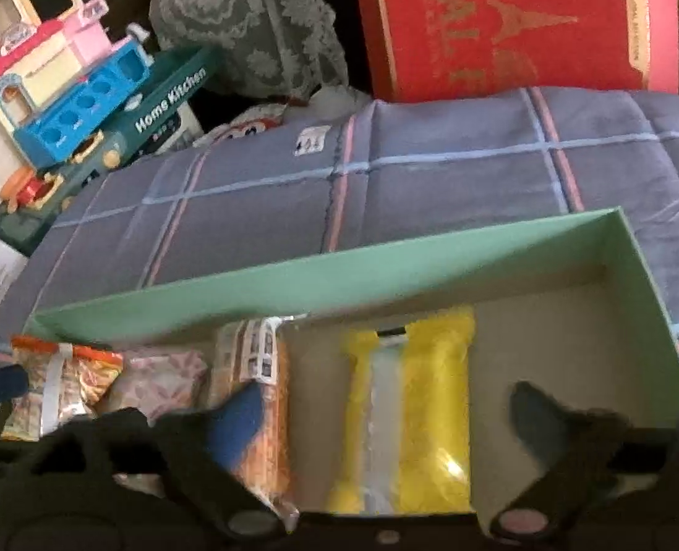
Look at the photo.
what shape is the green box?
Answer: rectangular
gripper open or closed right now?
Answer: open
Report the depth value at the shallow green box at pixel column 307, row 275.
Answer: 23.3 centimeters
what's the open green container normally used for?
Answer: holding or storing items
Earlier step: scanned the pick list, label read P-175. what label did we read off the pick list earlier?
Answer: The pick list label read P-175.
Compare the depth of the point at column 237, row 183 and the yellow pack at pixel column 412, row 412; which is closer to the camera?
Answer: the yellow pack at pixel column 412, row 412
